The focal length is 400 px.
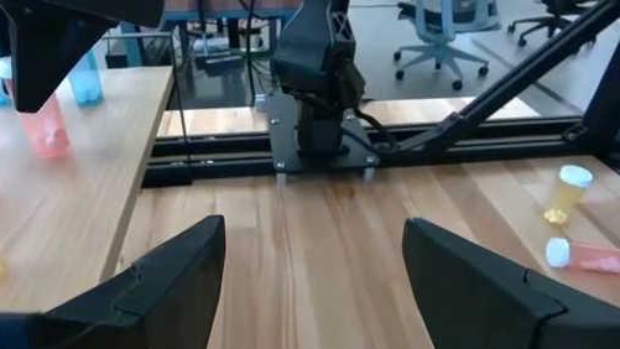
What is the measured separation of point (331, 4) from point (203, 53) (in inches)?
86.40

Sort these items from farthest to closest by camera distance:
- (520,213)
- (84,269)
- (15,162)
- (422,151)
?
(422,151), (520,213), (15,162), (84,269)

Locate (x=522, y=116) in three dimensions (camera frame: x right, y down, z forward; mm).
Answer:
(296, -80, 573)

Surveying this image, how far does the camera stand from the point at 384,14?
3640 millimetres

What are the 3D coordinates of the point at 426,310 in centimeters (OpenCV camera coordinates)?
(2.7, 3.2, 9.7)

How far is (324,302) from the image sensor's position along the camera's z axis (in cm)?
34.0

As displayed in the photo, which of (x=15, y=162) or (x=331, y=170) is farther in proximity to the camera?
(x=331, y=170)

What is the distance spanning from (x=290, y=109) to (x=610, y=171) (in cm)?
40.7

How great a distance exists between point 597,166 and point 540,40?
11.068ft

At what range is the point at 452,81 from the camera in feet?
8.821

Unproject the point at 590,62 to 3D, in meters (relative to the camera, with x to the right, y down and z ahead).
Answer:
(1.994, -0.799, 2.935)

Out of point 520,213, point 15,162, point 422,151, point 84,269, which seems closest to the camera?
point 84,269

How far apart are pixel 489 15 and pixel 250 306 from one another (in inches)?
108.43

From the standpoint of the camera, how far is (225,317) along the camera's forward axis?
32.3 cm

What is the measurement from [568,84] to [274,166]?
277.3 centimetres

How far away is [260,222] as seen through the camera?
16.36 inches

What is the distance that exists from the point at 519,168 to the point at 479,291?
1.592ft

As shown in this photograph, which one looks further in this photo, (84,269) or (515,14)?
(515,14)

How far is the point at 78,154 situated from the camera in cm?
25.5

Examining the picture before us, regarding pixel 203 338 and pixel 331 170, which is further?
pixel 331 170

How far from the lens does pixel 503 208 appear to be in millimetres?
444

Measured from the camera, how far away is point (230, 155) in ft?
1.594

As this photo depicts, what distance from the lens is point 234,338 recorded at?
0.310 metres
